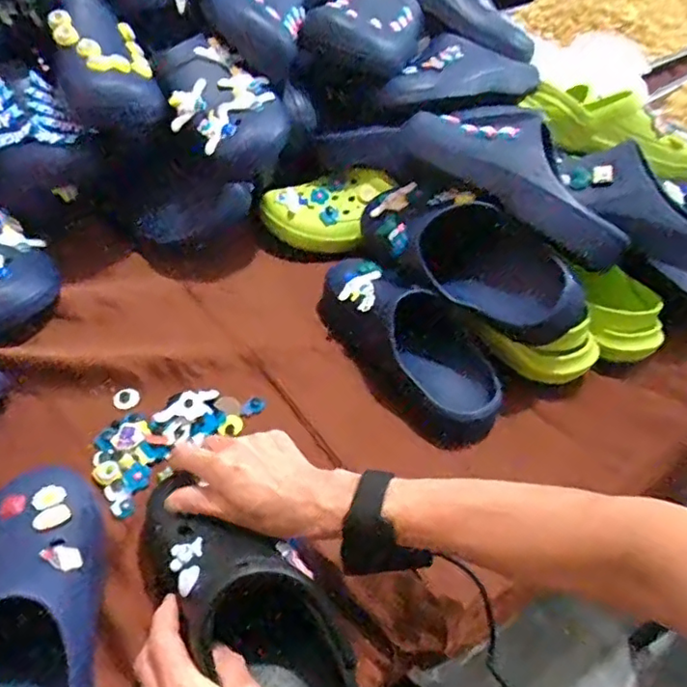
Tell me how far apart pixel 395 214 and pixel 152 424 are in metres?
0.360

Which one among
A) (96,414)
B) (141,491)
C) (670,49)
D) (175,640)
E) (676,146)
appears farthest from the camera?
(670,49)

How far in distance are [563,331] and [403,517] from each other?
12.88 inches

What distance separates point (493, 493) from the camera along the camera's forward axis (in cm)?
39.2

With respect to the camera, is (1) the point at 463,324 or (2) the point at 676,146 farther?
(2) the point at 676,146

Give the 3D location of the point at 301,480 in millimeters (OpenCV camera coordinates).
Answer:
(-32, 103, 449)

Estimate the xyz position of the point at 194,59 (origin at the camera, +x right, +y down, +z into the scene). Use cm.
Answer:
(-17.1, -32.6, 68.5)

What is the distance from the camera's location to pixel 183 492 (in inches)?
18.23

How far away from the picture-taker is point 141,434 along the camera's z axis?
22.37 inches

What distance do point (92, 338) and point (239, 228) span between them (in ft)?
0.748

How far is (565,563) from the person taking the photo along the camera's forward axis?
359 millimetres

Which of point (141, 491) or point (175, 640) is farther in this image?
point (141, 491)

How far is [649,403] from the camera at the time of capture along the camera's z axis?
0.667 meters

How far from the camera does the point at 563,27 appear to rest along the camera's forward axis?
1310mm

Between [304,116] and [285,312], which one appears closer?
[285,312]

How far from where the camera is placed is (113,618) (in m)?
0.460

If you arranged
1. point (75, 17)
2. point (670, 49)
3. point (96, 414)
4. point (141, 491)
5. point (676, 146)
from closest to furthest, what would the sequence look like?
point (141, 491), point (96, 414), point (75, 17), point (676, 146), point (670, 49)

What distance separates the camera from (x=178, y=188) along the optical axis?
2.395 feet

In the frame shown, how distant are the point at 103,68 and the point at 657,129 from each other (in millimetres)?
725

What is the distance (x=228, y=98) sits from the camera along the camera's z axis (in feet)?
2.244

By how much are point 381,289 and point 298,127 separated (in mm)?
287

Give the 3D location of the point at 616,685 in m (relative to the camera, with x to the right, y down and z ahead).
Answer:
(0.461, 0.579, 1.009)

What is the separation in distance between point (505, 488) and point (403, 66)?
0.633 metres
